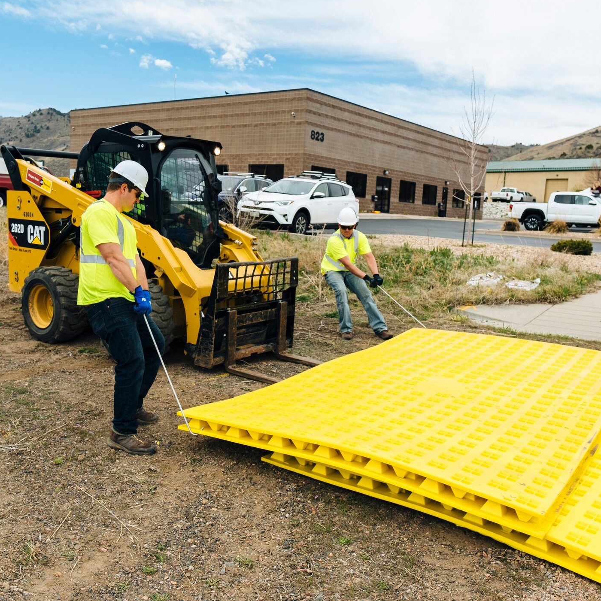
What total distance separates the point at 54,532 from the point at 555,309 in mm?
8402

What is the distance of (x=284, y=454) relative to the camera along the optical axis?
4.13 meters

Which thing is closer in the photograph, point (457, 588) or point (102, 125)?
point (457, 588)

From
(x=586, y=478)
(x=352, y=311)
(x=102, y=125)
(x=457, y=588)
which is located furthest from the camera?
(x=102, y=125)

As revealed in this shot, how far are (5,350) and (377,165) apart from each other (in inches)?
1353

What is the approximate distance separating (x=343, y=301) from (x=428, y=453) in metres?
4.22

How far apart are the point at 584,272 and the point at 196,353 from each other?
9567 mm

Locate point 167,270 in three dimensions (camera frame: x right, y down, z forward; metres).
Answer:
(-1.25, -0.28, 5.95)

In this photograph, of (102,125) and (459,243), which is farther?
(102,125)

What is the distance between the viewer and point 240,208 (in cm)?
1547

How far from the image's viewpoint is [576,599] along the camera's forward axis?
9.52 ft

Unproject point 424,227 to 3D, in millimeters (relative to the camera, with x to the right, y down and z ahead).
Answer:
(5107, -3003, 26036)

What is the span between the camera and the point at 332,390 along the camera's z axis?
16.5 ft

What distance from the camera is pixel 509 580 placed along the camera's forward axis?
304 cm

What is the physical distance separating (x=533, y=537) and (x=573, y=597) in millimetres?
342

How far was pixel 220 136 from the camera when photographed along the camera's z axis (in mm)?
35874

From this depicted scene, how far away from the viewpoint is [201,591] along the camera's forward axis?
9.55ft

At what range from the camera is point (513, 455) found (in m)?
3.82

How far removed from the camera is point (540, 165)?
59.7m

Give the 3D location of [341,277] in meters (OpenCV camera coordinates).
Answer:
(0.52, -0.28, 7.96)

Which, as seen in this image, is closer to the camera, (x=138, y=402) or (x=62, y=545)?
(x=62, y=545)

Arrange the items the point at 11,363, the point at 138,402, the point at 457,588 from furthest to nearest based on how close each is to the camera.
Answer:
the point at 11,363 → the point at 138,402 → the point at 457,588

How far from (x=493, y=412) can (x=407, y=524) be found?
1.37 meters
